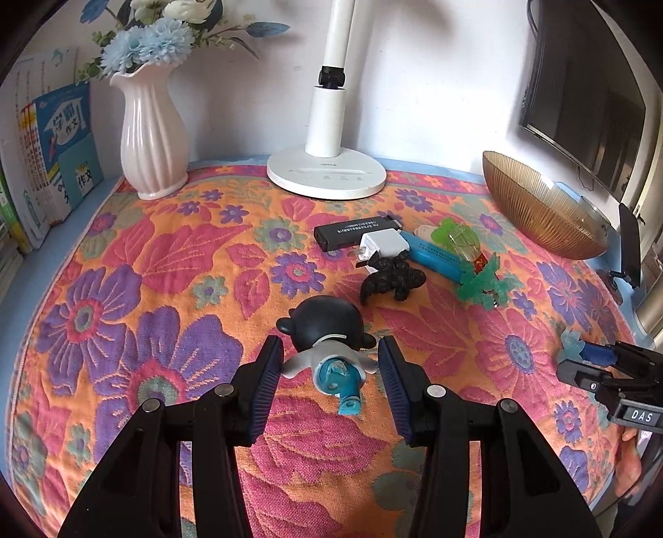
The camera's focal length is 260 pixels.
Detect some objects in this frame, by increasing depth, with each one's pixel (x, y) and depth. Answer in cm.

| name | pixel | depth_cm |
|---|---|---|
| black toy figure | [327, 333] | 10.5 |
| green plastic toy | [484, 288] | 17.3 |
| black toy figure | [395, 274] | 17.3 |
| white plastic charger | [389, 243] | 18.6 |
| blue plastic lighter | [431, 256] | 20.4 |
| white ceramic vase | [155, 149] | 20.6 |
| black rectangular box | [334, 236] | 20.7 |
| green plastic toy | [440, 236] | 21.4 |
| white desk lamp | [321, 169] | 29.6 |

